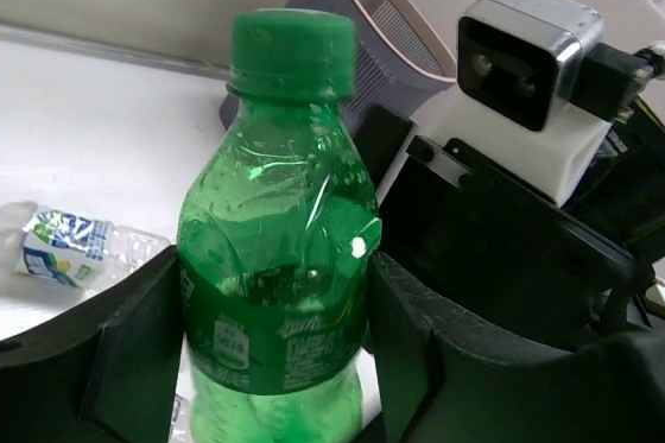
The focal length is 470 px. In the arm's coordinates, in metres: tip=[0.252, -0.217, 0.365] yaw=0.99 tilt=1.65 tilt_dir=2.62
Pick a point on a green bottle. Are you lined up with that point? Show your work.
Green bottle: at (279, 226)
Where the gripper would land if lowered vertically: (279, 259)
Error right in the image ≈ -0.020 m
Error up in the image ≈ -0.018 m (as if seen from straight overhead; perspective puts the point's pixel above the landing spot)
Image right, in the arm's axes = (cos(yaw), sin(yaw)) = (cos(0.99), sin(0.99)) = (0.549, 0.836)
Image up, in the arm's axes = (-sin(yaw), cos(yaw)) = (-0.836, 0.549)
Move = error right · image right + error up · image up = -0.020 · (0.549, 0.836) + (-0.018) · (-0.836, 0.549) = (0.004, -0.027) m
New position = tip + move = (0.252, -0.217) + (0.004, -0.027) = (0.256, -0.244) m
Length of the move = √(0.004² + (-0.027)²) = 0.027 m
Lined up (within 0.02 m)? 0.027 ≥ 0.02, so no
